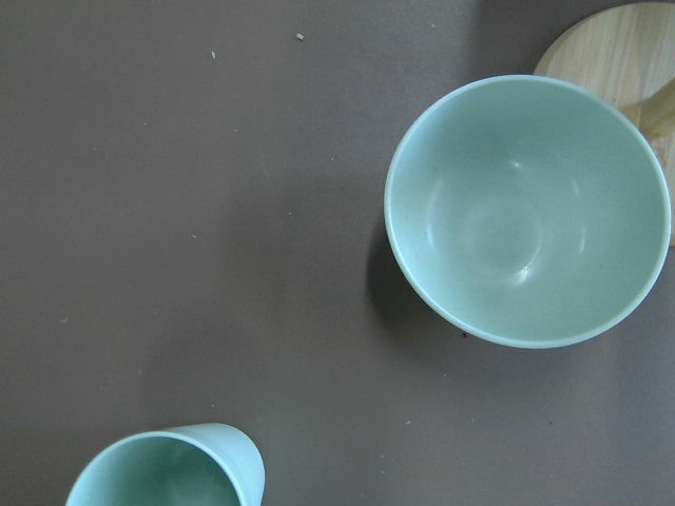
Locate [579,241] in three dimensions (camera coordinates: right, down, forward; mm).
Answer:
(131, -5, 265)

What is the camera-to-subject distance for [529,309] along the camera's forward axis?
10.10 inches

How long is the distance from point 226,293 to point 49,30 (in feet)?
0.710

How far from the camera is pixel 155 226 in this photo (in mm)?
298

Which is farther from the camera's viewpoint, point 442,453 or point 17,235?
point 17,235

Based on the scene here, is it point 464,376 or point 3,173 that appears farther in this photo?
point 3,173

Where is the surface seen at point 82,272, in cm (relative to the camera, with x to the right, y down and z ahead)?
(-15.5, 1.3, 29.5)

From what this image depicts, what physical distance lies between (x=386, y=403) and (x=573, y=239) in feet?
0.451

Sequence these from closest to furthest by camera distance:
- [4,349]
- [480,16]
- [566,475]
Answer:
[566,475]
[4,349]
[480,16]

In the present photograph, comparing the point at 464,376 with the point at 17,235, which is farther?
the point at 17,235

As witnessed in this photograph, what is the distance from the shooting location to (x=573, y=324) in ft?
0.760

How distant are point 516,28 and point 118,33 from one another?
258 mm

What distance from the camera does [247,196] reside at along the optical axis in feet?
0.981

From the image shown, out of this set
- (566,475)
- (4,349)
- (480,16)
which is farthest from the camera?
(480,16)

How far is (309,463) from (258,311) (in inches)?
3.53

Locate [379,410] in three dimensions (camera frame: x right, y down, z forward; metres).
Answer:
(0.023, 0.090, 0.275)

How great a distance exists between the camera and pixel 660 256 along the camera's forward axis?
0.226 metres

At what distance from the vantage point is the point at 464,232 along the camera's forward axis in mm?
281

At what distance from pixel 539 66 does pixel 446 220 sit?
11.7cm

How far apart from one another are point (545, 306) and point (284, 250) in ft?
0.488

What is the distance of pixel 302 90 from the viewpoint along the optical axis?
12.17 inches

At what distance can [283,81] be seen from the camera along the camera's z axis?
0.311 metres

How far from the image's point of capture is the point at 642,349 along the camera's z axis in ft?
0.904
